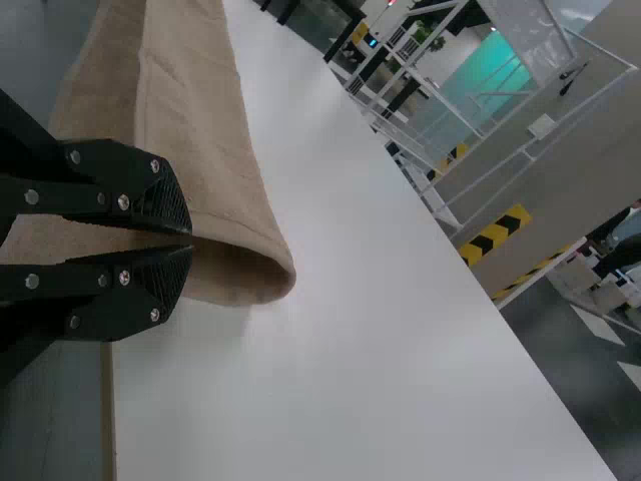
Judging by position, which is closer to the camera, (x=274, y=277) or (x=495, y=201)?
(x=274, y=277)

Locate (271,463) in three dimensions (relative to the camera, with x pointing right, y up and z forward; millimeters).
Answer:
(-29, -124, 214)

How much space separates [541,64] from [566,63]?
128 millimetres

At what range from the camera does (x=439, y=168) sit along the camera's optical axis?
2399mm

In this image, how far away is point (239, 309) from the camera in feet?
0.91

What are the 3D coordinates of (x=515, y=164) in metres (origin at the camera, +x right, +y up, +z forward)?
(1.102, 0.426, 2.275)

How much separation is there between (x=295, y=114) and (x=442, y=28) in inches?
45.00

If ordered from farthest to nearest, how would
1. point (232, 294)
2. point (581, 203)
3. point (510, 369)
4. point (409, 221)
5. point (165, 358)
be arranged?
point (581, 203), point (409, 221), point (510, 369), point (232, 294), point (165, 358)

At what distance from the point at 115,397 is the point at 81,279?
0.316ft

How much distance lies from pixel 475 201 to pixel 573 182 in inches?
20.66

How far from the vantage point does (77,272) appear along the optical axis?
118mm

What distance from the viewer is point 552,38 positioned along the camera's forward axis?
1.70m

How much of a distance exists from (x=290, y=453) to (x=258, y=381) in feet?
0.15

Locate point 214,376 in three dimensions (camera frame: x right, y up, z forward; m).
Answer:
(-0.064, -0.080, 0.227)

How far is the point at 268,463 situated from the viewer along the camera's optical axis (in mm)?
213

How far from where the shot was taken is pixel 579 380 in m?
3.65

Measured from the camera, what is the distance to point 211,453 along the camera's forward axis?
0.20m

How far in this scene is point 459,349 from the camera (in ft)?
1.52

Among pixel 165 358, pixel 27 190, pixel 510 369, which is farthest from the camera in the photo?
pixel 510 369

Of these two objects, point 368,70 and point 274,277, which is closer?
point 274,277

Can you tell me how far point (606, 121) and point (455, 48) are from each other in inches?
309.47

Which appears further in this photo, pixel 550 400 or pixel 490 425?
pixel 550 400

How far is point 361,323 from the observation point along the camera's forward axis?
368 millimetres
